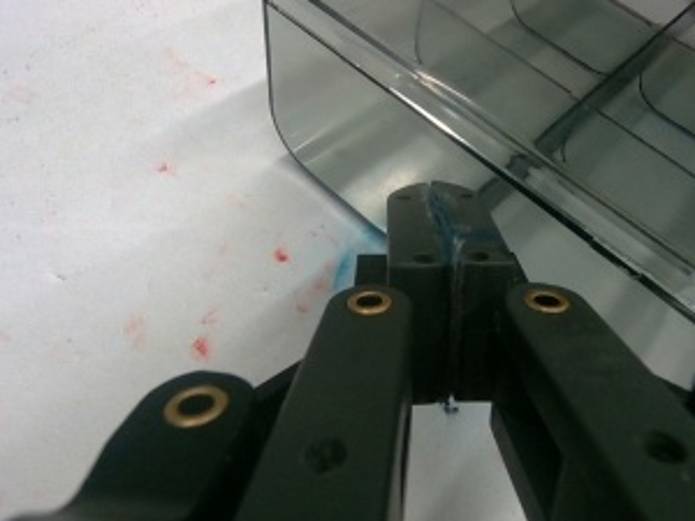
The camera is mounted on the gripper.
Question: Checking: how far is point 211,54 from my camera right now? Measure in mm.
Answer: 169 millimetres.

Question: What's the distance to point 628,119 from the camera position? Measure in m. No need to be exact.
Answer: 0.18 metres.

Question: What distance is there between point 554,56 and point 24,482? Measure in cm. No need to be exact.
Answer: 21 centimetres.

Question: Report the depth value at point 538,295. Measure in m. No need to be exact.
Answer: 0.07 metres.

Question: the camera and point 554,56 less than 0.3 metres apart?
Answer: Yes.

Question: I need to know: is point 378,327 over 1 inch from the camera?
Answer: Yes.

